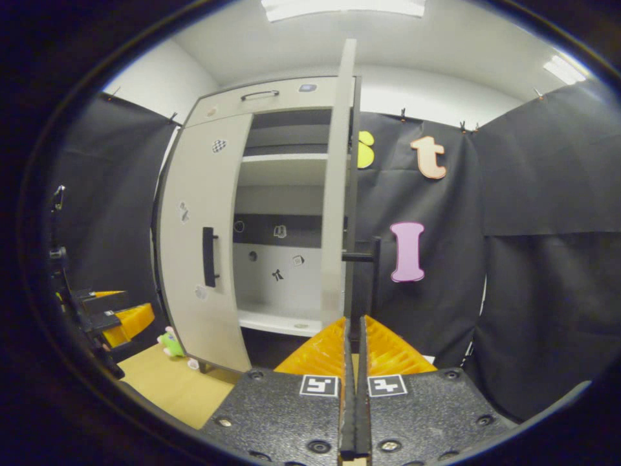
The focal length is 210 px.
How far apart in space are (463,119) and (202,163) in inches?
55.46

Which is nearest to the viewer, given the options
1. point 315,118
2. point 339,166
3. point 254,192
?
point 339,166

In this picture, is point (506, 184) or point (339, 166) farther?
point (506, 184)

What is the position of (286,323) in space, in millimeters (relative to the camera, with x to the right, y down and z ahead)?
(-76, 279, 523)

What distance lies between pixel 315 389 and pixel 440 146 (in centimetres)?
122.0

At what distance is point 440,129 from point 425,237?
736mm

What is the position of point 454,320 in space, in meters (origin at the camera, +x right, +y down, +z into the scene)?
(0.756, 0.551, 0.829)

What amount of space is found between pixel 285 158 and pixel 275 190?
32.2 cm

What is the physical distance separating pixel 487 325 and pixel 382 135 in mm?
1322

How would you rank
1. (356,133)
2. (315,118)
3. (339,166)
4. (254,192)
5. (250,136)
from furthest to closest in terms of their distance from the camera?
(254,192) > (250,136) > (315,118) > (356,133) > (339,166)

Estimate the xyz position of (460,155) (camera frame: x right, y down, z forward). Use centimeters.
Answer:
(79.7, -51.0, 84.8)

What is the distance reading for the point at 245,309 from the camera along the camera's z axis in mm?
642

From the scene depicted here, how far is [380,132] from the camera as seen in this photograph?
933mm

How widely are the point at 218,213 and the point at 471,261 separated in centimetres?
112.0

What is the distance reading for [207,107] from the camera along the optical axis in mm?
477

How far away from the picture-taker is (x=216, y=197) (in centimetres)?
45.0

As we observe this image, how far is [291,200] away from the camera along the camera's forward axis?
0.744 m

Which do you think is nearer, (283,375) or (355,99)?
(283,375)

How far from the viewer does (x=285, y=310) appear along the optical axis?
2.321 feet

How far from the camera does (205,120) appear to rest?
0.474 m

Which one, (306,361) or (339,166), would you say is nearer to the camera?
(306,361)

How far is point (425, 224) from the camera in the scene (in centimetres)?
86.6

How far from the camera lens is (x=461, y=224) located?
84.3cm
